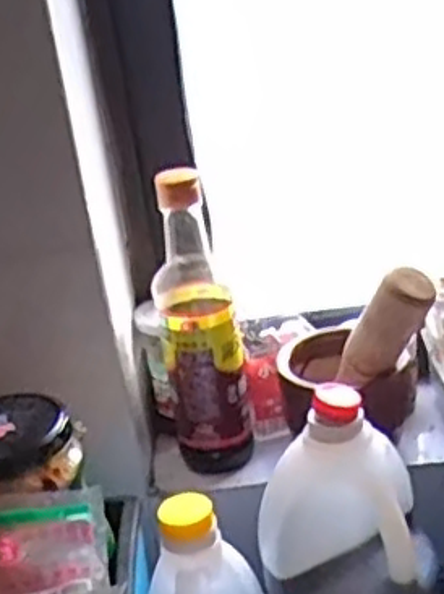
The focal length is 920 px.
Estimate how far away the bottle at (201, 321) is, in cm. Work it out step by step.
Edge pixels: (174, 167), (226, 473)
Physical size ≈ 24.4 cm
Size in pixels = √((226 − 174)² + (473 − 167)²) = 310 px
Distance = focal length × physical size ÷ size in pixels = 920 × 24.4 ÷ 310 = 72.4 cm
